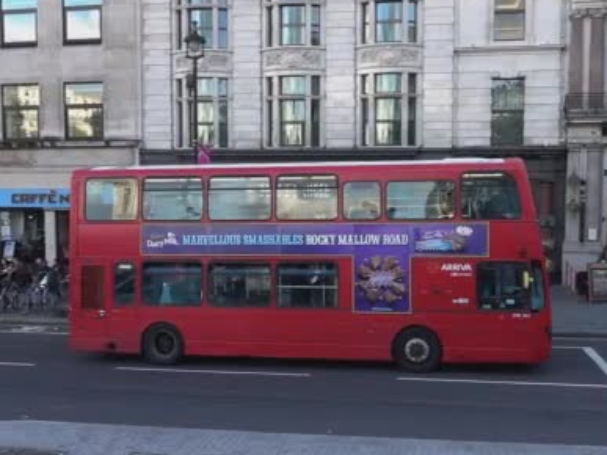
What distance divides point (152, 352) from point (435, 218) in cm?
580

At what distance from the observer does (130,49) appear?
24.0 metres

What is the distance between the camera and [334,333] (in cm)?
1103

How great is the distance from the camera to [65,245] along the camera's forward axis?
988 inches

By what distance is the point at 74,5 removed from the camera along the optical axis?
80.2ft

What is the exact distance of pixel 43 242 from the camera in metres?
25.4

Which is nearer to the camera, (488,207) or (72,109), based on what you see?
(488,207)

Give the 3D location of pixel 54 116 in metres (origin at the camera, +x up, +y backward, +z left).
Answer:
(4.25, -24.85, 9.54)

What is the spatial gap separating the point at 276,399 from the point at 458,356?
3.39m

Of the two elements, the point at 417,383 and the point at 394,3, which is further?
the point at 394,3

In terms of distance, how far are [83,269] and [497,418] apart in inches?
316

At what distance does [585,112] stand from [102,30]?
17.7 meters

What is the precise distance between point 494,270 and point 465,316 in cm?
94

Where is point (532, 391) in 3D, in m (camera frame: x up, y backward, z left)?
(-2.47, -9.22, -3.45)

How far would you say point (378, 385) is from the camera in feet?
32.3

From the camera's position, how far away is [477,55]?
2127cm

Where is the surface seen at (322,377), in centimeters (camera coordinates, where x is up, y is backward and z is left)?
(-251, -1051, -32)

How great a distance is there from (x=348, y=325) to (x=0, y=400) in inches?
213

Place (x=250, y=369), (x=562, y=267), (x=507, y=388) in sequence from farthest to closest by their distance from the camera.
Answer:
(x=562, y=267)
(x=250, y=369)
(x=507, y=388)

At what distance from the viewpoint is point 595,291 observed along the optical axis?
17748 millimetres

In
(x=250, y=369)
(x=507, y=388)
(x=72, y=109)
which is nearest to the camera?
(x=507, y=388)

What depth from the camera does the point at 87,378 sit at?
35.2 ft

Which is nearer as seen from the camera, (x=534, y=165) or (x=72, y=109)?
(x=534, y=165)
